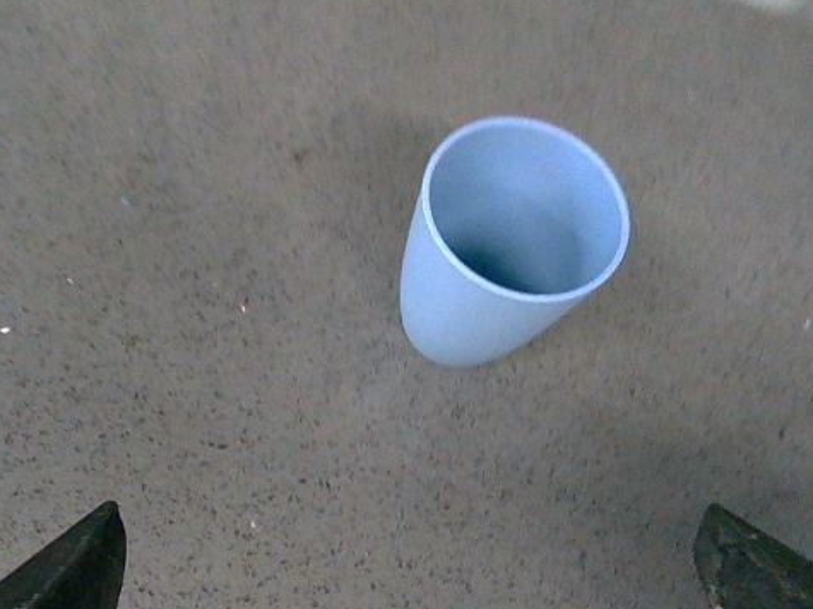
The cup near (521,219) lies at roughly 30 centimetres from the camera.
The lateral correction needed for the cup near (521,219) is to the right.
